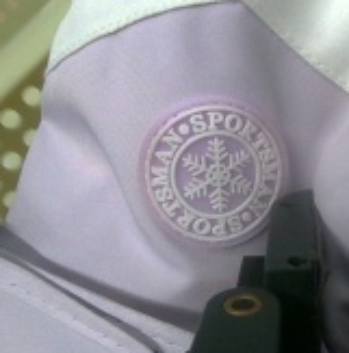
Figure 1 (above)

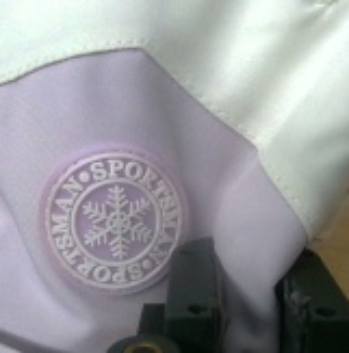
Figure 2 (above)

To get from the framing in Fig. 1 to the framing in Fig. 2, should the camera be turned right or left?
right
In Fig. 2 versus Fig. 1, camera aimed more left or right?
right
